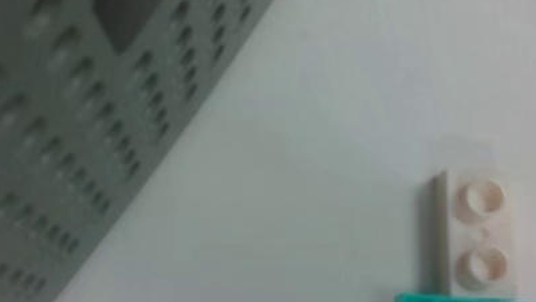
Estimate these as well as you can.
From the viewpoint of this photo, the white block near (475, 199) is 19.6 cm away.
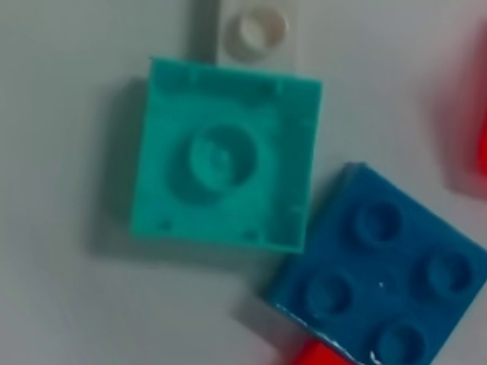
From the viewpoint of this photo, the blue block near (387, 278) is 18.5 cm away.
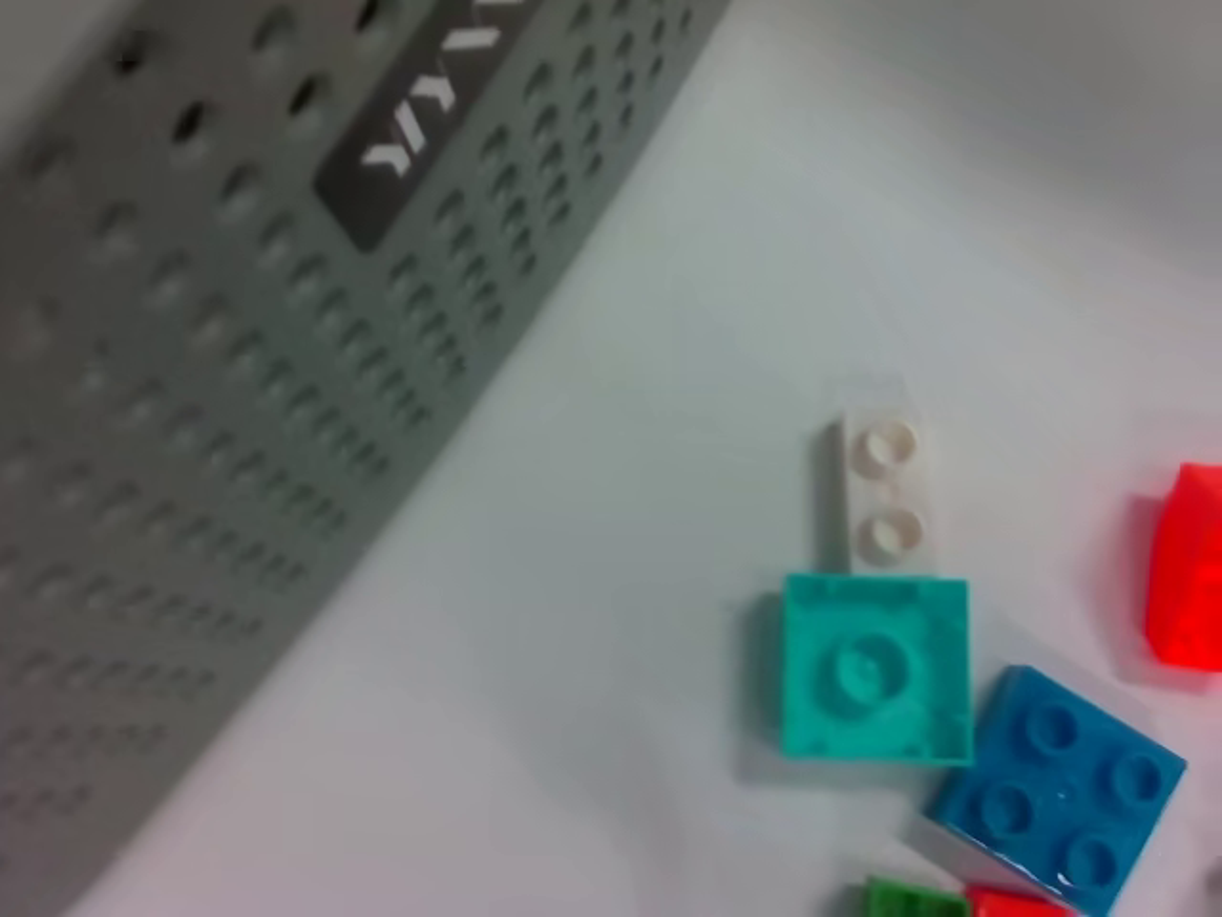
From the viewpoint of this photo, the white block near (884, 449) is 21.1 cm away.
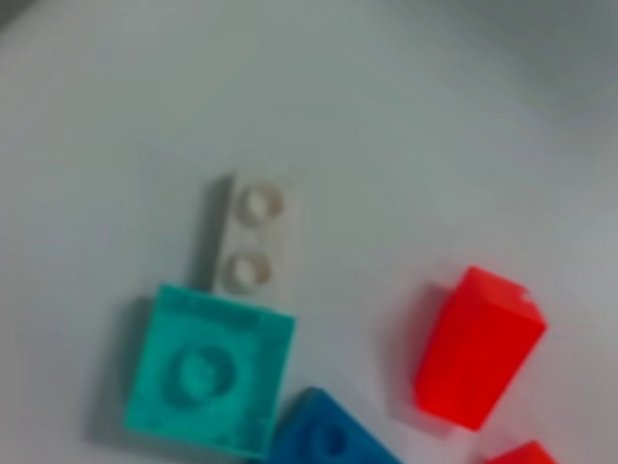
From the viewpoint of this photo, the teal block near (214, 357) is 20.8 cm away.
